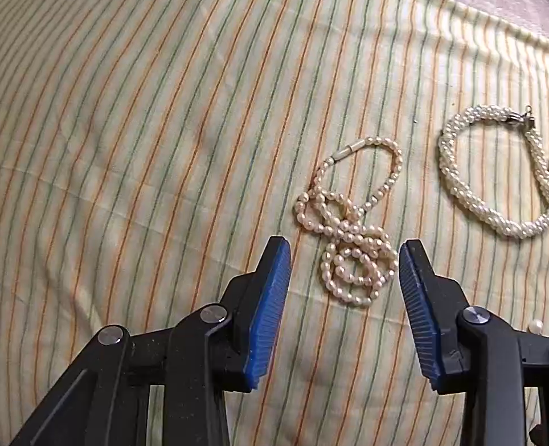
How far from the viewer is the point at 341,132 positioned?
6.29 inches

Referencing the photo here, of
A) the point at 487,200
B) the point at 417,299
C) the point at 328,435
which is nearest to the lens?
the point at 417,299

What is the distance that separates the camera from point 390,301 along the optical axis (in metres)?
0.152

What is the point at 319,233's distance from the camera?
0.503 feet

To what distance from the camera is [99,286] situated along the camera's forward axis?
14.1cm

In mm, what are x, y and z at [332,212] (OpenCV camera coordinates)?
(26, -5, 155)

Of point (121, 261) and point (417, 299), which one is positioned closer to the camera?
point (417, 299)

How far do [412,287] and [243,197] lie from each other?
0.269 feet

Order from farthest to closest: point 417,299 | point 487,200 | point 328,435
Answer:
point 487,200 > point 328,435 > point 417,299

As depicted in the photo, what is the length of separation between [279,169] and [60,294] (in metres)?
0.120

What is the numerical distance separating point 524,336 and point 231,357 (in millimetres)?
70

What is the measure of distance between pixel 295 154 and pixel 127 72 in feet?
0.309

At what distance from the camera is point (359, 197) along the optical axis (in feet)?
0.514

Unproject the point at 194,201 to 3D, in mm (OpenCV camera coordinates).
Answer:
(-35, -8, 150)

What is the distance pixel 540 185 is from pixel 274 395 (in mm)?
187

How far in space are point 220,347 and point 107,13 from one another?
7.05 inches

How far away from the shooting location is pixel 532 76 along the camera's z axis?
6.90 inches

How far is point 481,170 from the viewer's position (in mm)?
164

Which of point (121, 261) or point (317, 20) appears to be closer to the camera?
point (121, 261)

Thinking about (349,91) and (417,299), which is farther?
(349,91)

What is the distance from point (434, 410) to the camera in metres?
0.146

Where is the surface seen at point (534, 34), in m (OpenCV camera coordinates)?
(0.186, -0.132, 0.175)

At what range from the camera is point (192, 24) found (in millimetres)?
159
